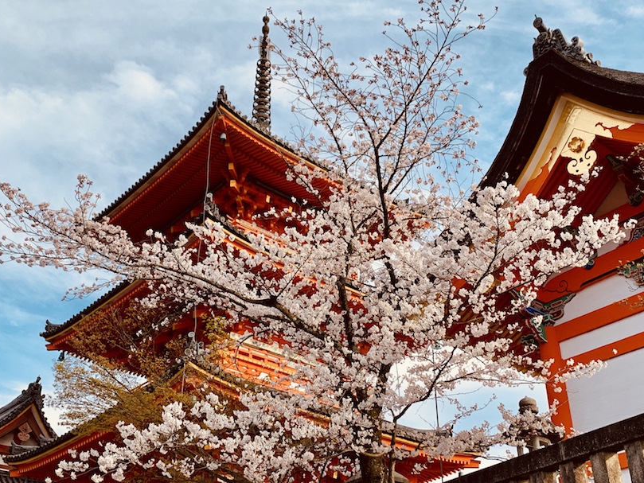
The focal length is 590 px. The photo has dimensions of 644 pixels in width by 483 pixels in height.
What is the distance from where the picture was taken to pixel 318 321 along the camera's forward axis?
23.6ft

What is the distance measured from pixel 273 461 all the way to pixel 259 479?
38 cm

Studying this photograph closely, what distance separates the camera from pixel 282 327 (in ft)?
23.9

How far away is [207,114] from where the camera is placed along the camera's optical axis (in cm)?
1401

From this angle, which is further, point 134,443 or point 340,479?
point 340,479

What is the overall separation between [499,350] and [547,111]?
10.2ft

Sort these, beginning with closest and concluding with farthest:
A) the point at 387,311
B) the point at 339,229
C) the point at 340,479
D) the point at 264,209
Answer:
the point at 387,311, the point at 339,229, the point at 340,479, the point at 264,209

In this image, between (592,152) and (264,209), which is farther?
(264,209)

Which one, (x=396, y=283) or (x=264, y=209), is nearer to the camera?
(x=396, y=283)

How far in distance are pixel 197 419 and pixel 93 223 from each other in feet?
16.9

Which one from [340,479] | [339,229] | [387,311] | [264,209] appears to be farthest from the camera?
[264,209]

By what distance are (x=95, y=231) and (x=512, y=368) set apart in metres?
5.28

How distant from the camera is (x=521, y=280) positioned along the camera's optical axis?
6910 mm

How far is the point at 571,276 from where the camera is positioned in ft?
23.5

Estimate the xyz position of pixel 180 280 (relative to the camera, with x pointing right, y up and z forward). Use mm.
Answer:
(-1664, -458, 6866)

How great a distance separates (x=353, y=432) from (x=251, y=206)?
33.2ft

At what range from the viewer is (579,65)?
683 centimetres

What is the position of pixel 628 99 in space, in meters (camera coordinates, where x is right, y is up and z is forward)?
(3.32, 1.54, 6.41)

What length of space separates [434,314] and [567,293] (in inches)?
75.3

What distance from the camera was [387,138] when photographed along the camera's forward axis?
7.55 meters

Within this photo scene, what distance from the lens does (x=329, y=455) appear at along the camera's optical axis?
6.93 m

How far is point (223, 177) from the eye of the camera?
50.3ft

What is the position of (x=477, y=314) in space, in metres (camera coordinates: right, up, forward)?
(2.03, -0.96, 7.72)
